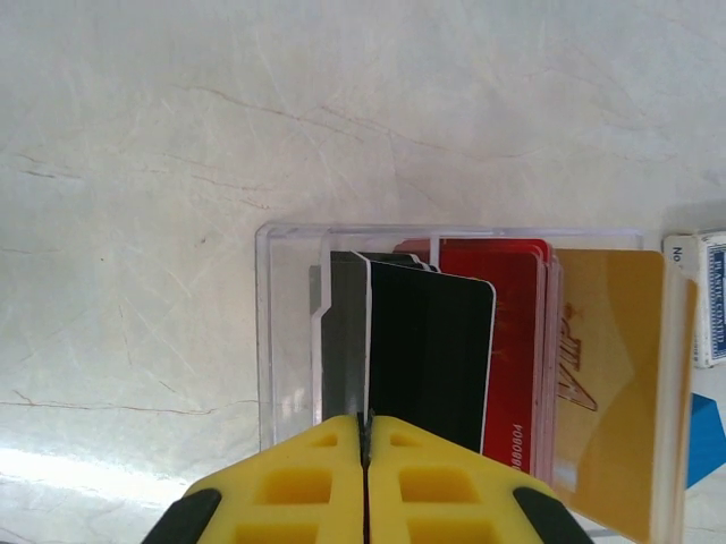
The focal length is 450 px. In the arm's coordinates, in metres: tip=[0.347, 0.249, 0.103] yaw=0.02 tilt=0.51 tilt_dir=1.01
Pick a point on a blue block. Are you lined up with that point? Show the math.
Blue block: at (707, 448)
Where the gripper would land: (299, 353)
Gap right in the picture ≈ 0.179 m
Gap up in the picture ≈ -0.050 m
Picture right, in the arm's axes = (cos(yaw), sin(yaw)) = (cos(0.02), sin(0.02)) = (1.000, 0.020)
Picture up, in the arm's axes = (-sin(yaw), cos(yaw)) = (-0.020, 1.000)
Move = gap right · picture right + gap up · picture up = 0.179 · (1.000, 0.020) + (-0.050) · (-0.020, 1.000) = (0.180, -0.046) m
Target = tip + move = (0.347, 0.249) + (0.180, -0.046) = (0.527, 0.203) m
Length of the move = √(0.180² + (-0.046)²) = 0.186 m
Lined up (within 0.02 m)? 0.186 ≥ 0.02, so no
